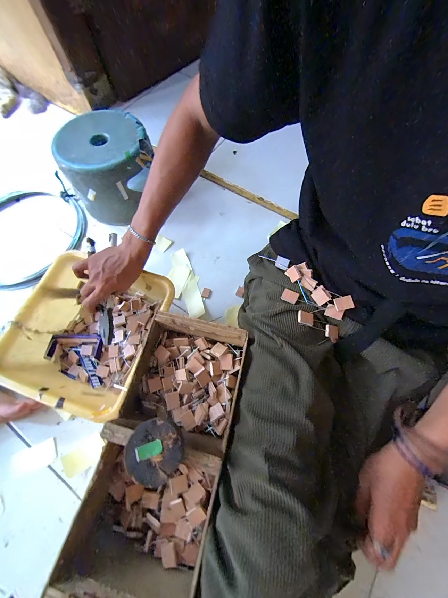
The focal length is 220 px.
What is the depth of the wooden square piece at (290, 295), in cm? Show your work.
Opposite edges: (282, 293), (297, 300)
Actual size ~ 2.7 cm
Apparent size = sqrt((297 - 282)**2 + (300 - 293)**2) = 17 px
Distance = focal length * actual size / apparent size = 220 * 2.7 / 17 = 34.9 cm
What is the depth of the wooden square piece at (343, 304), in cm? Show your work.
Opposite edges: (334, 306), (352, 300)
Actual size ~ 2.9 cm
Apparent size = sqrt((352 - 334)**2 + (306 - 300)**2) = 19 px
Distance = focal length * actual size / apparent size = 220 * 2.9 / 19 = 33.6 cm
